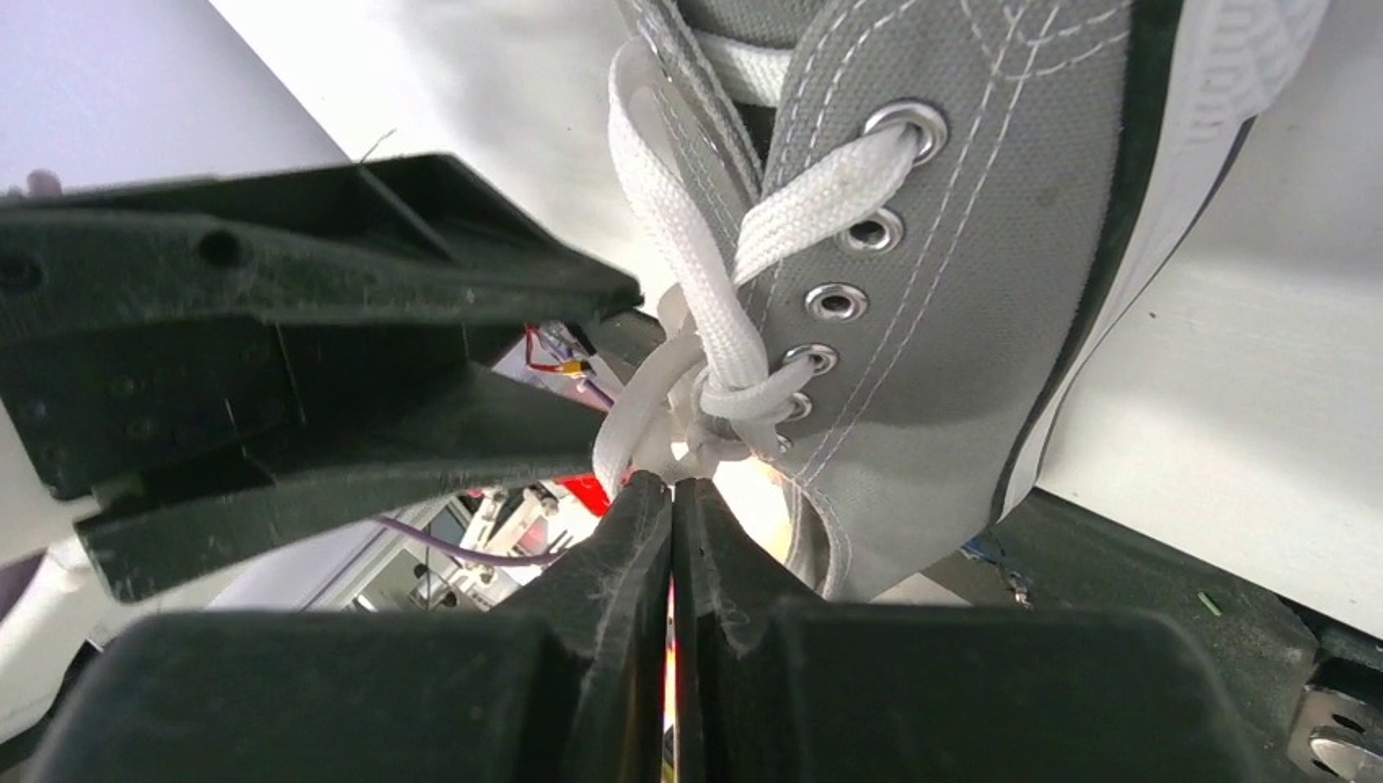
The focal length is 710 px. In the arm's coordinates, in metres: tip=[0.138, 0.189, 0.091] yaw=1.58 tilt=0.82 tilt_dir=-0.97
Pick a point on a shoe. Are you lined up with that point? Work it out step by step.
Shoe: at (919, 196)
Where the gripper would land, going straight down: (698, 448)
Offset right in the image ≈ 0.008 m
Offset up in the image ≈ 0.071 m
Image right, in the arm's axes = (cos(yaw), sin(yaw)) = (cos(1.58), sin(1.58)) = (-0.009, 1.000)
Image up, in the arm's axes = (-sin(yaw), cos(yaw)) = (-1.000, -0.009)
Move = offset right × image right + offset up × image up = 0.008 × (-0.009, 1.000) + 0.071 × (-1.000, -0.009) = (-0.071, 0.007) m
Goal = tip + move = (0.138, 0.189) + (-0.071, 0.007) = (0.067, 0.196) m
Distance to move = √((-0.071)² + 0.007²) = 0.071 m
Lined up (within 0.02 m)? 0.071 ≥ 0.02, so no
